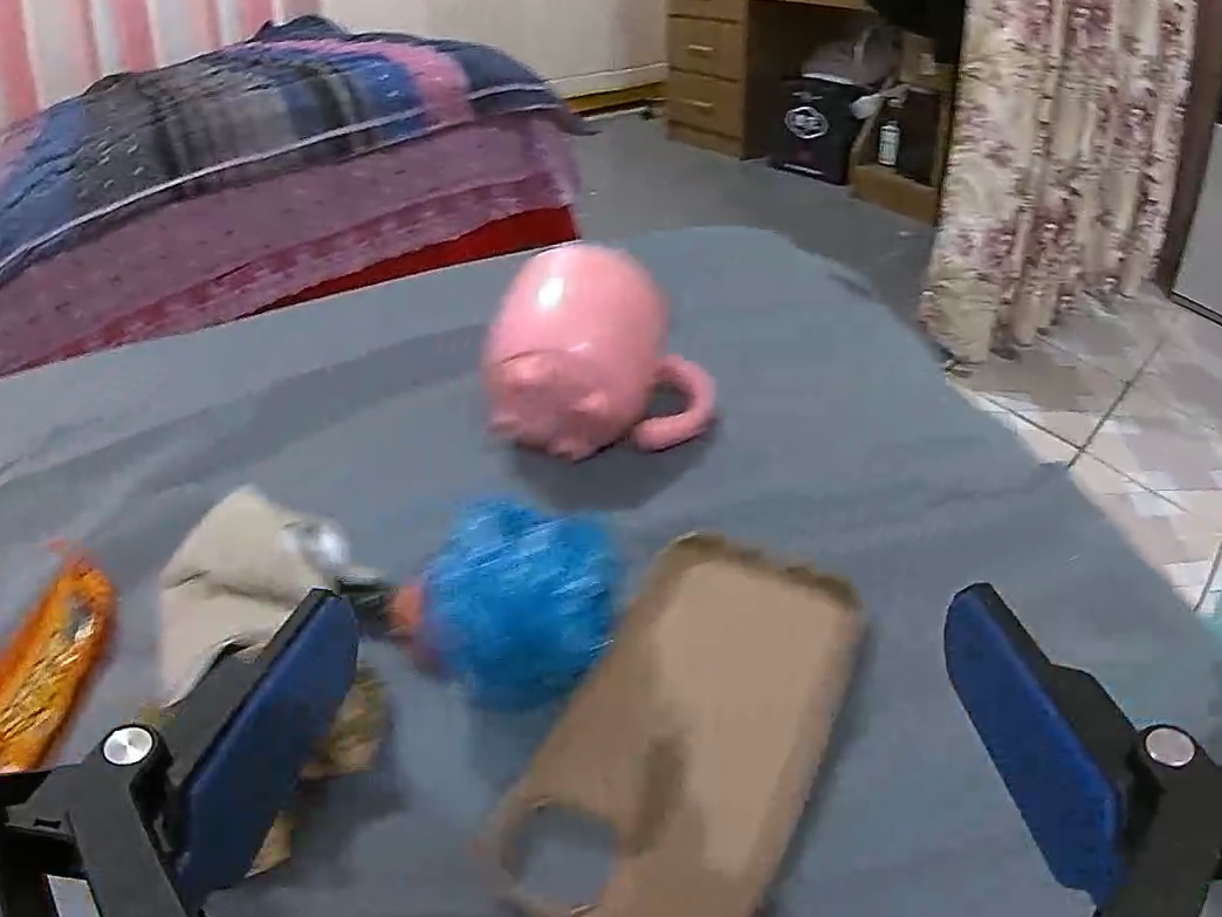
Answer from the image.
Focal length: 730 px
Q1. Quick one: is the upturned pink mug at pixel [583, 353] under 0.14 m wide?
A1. Yes.

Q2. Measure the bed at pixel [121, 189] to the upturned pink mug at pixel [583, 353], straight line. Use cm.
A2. ~99.0 cm.

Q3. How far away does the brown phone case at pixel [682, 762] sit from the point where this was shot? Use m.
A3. ~0.196 m.

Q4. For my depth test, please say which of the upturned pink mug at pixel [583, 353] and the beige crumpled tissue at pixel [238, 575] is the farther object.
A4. The upturned pink mug.

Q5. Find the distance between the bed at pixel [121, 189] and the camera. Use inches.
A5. ~33.3 in.

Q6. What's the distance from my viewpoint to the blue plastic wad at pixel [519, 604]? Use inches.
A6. ~7.3 in.

